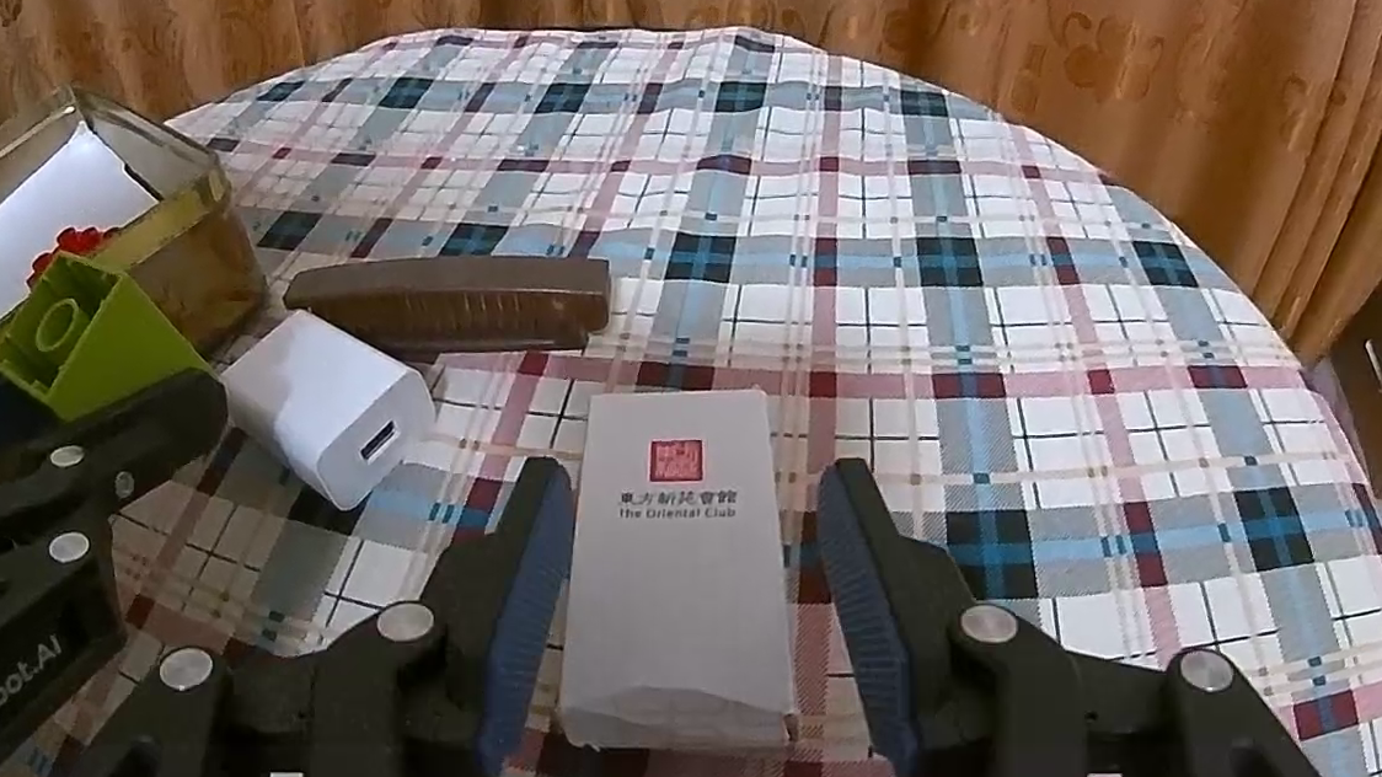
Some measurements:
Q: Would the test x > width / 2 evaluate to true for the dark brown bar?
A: No.
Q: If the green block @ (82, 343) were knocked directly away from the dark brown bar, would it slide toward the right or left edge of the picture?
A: Left.
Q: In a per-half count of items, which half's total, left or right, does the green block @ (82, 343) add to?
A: Left.
